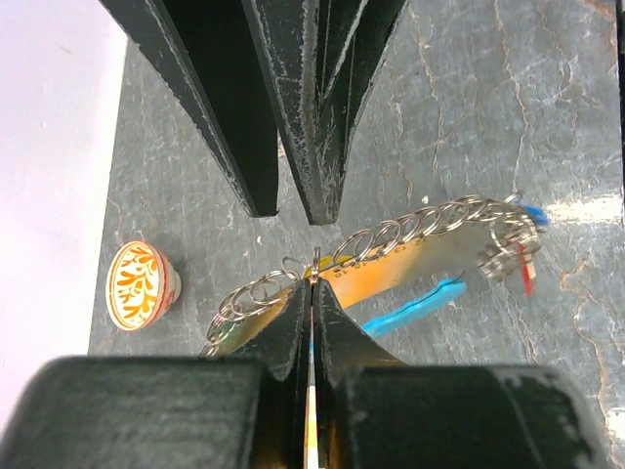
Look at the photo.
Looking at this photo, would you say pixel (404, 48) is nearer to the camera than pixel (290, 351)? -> no
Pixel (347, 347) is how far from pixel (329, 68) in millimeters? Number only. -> 65
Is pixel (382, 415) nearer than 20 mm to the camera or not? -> no
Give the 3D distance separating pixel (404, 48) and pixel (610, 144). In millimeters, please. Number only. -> 210
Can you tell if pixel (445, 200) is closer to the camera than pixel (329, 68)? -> no
